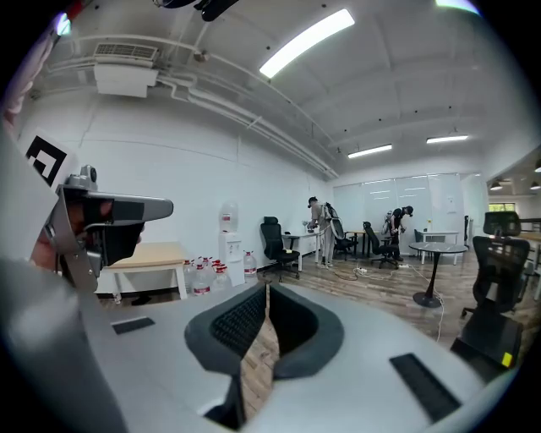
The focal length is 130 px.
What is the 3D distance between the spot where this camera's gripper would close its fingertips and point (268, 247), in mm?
2203

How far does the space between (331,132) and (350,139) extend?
0.59 m

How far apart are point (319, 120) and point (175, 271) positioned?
4411 millimetres

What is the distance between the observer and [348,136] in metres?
2.97

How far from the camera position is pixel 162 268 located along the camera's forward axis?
2.358 feet

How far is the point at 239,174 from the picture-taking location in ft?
7.16

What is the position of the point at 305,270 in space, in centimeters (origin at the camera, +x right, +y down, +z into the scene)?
(73.7, 103.5, 251.6)

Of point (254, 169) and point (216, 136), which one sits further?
point (254, 169)

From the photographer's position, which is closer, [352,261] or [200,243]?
[200,243]

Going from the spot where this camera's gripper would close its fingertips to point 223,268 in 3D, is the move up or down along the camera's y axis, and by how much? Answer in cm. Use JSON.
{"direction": "down", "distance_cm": 47.6}

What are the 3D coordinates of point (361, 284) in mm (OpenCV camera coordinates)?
(1439, 1012, 1645)

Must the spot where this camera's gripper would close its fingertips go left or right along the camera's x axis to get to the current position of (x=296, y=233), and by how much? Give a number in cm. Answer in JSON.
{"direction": "right", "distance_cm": 61.7}

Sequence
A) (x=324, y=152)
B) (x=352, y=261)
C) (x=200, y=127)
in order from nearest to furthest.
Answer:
1. (x=200, y=127)
2. (x=352, y=261)
3. (x=324, y=152)

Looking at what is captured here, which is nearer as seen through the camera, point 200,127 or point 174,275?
point 174,275

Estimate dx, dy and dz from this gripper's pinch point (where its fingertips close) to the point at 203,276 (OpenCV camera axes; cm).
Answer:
(-75.2, 58.0, 118.7)

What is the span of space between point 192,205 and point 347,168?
478.8 centimetres

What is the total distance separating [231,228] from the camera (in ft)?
6.15

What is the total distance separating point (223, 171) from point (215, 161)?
0.670 ft

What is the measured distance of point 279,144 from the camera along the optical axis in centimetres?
245.0

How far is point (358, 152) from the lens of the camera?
2700mm

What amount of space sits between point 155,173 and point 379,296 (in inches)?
133.02

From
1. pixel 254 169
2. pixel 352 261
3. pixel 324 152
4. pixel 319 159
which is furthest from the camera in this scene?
pixel 324 152

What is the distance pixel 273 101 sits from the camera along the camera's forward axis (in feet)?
7.24

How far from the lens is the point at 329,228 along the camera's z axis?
2535 millimetres

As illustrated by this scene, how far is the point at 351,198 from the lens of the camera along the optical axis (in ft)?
12.89

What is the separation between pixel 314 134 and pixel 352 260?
12.192 ft

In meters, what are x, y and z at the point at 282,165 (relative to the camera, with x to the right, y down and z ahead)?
(0.309, -1.352, 2.984)
